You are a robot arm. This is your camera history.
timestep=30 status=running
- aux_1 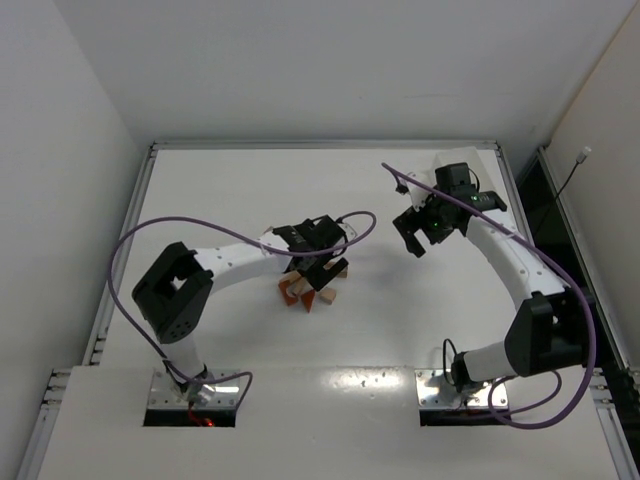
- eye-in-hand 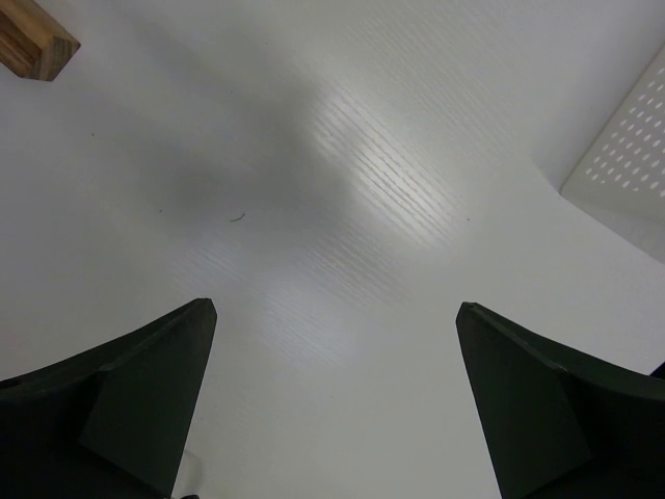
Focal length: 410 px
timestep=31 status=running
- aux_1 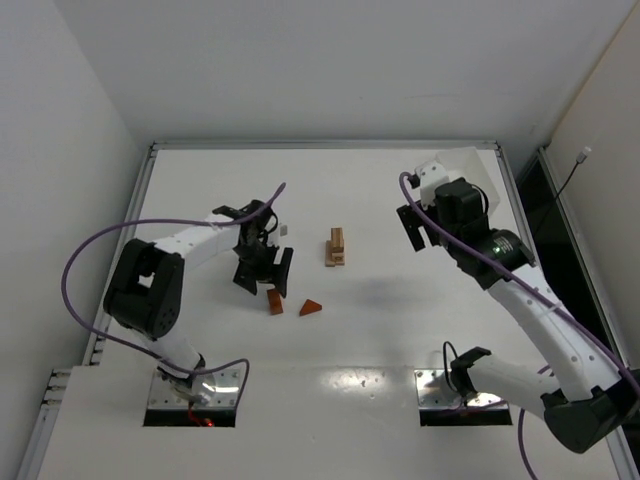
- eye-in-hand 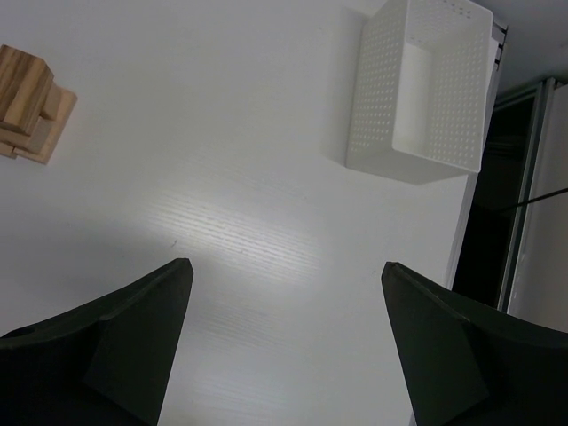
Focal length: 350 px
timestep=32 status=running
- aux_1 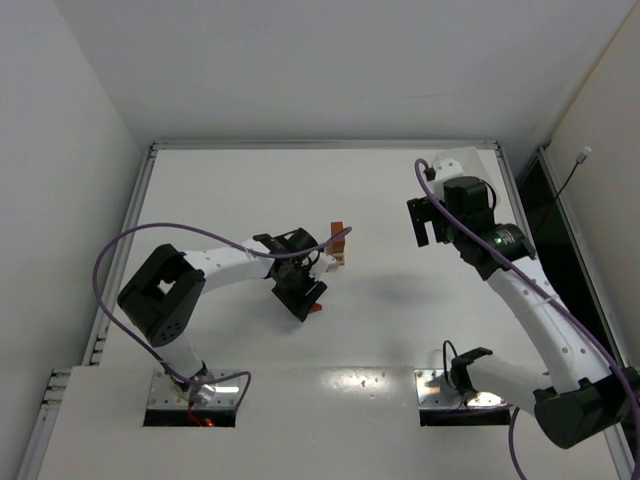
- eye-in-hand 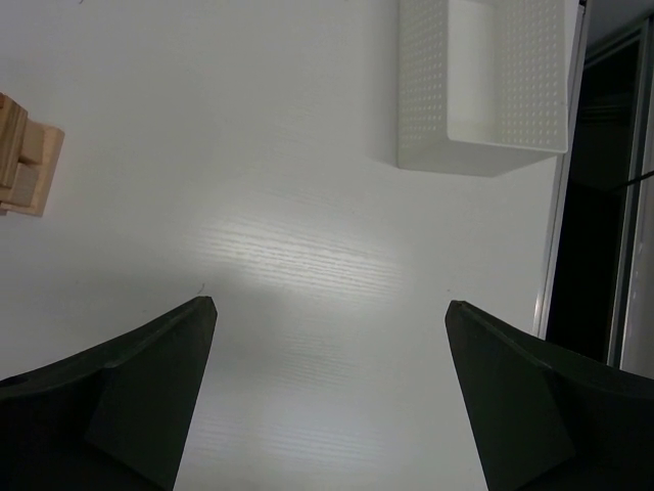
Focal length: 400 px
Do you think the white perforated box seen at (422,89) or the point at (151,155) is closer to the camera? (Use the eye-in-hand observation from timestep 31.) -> the point at (151,155)
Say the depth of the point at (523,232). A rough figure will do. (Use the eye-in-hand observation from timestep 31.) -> 63 centimeters
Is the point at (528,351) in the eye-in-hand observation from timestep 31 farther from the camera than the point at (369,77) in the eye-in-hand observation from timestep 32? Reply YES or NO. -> NO
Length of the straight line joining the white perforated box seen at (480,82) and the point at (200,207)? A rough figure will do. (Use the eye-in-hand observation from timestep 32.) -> 33 centimeters
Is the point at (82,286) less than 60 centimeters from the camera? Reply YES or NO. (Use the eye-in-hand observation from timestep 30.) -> YES
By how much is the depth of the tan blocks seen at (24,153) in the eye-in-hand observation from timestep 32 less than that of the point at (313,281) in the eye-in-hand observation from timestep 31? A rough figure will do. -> 13 centimeters
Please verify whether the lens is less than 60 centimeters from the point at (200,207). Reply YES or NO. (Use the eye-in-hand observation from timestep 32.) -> YES
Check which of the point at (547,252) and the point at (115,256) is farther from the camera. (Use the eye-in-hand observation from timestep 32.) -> the point at (547,252)
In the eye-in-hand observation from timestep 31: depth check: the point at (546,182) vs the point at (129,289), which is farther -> the point at (546,182)
